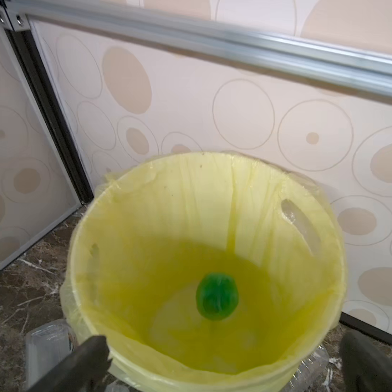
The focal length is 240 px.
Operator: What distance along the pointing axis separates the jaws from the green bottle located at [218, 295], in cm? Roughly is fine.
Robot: 25 cm in the pointing direction.
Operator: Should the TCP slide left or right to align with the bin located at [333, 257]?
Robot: Right for the bin located at [333, 257].
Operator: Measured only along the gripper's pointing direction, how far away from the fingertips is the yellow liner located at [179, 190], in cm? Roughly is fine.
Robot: The yellow liner located at [179, 190] is 27 cm ahead.
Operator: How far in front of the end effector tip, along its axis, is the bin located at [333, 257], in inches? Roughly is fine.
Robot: The bin located at [333, 257]: 5 in.
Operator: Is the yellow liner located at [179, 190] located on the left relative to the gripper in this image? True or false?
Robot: true
